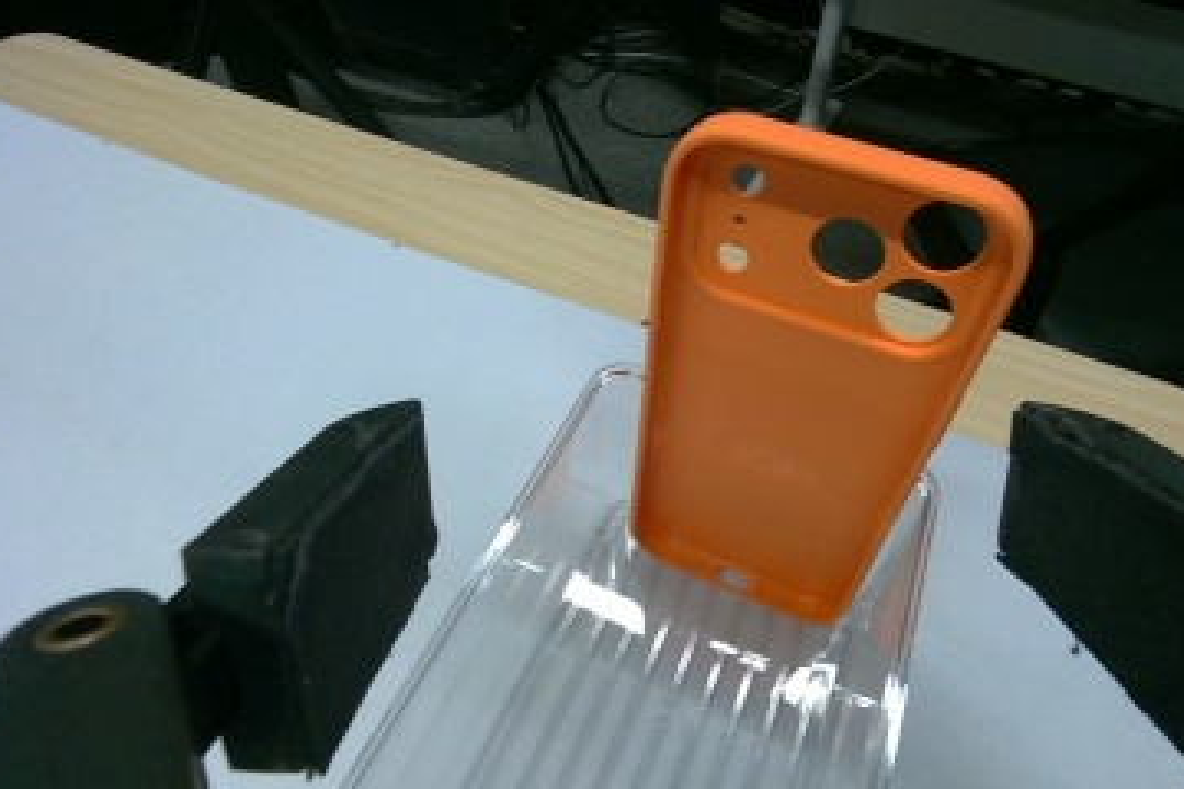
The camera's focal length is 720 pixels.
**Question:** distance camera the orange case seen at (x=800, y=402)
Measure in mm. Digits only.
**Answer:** 186

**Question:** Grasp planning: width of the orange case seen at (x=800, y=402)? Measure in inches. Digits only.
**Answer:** 2.9

